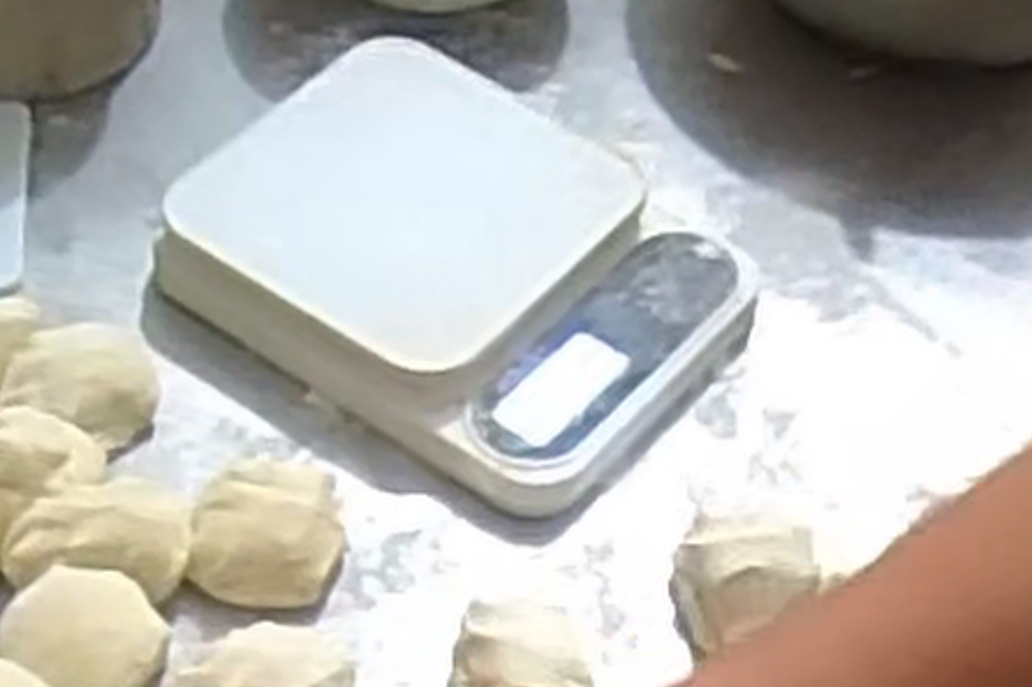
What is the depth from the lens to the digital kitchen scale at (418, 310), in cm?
67.2
